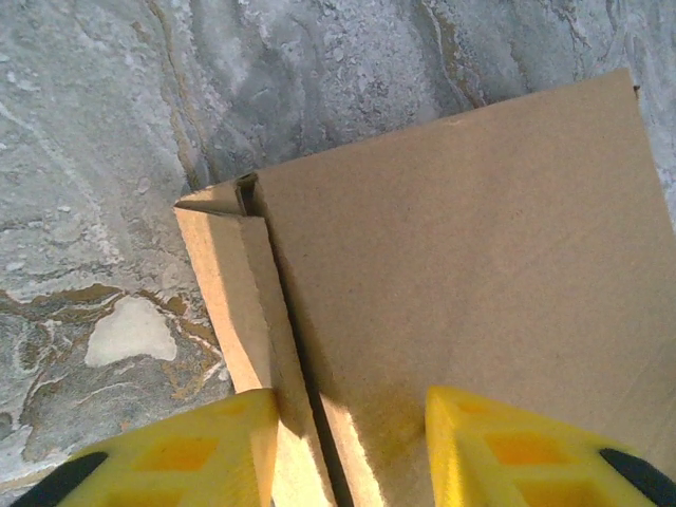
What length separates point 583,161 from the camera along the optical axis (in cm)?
14.7

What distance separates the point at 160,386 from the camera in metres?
0.111

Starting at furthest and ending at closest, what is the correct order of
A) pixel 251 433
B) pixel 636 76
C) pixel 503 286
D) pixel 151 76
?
pixel 636 76
pixel 503 286
pixel 151 76
pixel 251 433

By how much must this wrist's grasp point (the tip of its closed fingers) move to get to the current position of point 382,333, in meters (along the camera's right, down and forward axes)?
(0.008, -0.017, 0.001)

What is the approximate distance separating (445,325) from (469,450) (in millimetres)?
45

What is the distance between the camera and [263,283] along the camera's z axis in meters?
0.081

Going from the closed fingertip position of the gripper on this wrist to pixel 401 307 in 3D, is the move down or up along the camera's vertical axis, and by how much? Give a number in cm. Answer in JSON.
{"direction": "up", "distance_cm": 2.2}

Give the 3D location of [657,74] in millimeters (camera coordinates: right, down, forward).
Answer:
(250, -143, 326)

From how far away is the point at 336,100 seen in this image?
5.28 inches

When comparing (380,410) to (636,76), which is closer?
(380,410)

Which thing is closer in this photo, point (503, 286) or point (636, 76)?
point (503, 286)

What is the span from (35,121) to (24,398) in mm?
61

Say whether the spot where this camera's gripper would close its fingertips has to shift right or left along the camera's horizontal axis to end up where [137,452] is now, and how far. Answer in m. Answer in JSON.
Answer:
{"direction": "left", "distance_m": 0.033}

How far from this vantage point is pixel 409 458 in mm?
89

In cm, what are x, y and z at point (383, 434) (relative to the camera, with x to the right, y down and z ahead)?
(0.9, 3.8, 8.7)

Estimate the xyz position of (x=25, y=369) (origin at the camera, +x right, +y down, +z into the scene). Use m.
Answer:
(-0.070, 0.026, 0.091)

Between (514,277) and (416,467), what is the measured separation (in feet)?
0.206

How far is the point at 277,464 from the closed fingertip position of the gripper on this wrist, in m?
0.029

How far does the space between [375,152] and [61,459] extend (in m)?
0.105

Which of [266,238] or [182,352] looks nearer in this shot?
[266,238]

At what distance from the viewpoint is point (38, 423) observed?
0.094 metres

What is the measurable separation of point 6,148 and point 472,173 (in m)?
0.109

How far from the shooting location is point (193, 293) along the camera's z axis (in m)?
0.113

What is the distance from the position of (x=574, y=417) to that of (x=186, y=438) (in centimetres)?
12.5

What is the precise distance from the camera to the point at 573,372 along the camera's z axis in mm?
138

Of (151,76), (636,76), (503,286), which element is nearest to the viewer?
(151,76)

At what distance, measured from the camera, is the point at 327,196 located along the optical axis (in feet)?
0.290
